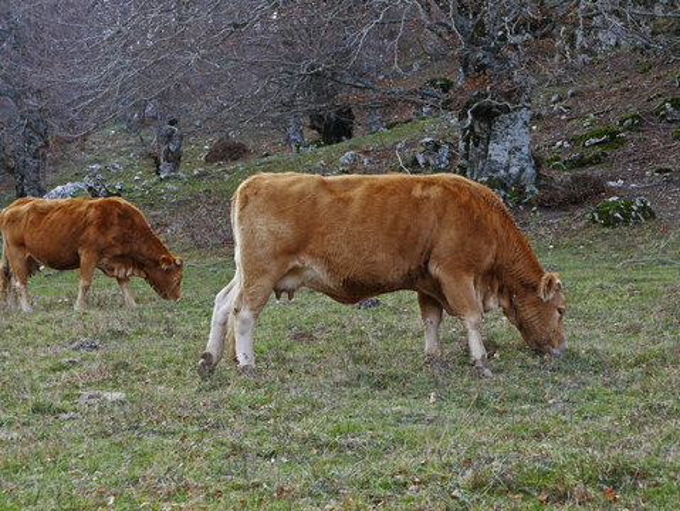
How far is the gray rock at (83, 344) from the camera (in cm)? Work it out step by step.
Edge pixels: (71, 345), (99, 345)
Actual size ≈ 35.1 cm
Size in the image = 99 − 71 = 28 px
Focal length ≈ 750 px
Distance from the camera = focal length × actual size ÷ size in the image = 750 × 35.1 ÷ 28 = 940.2 cm
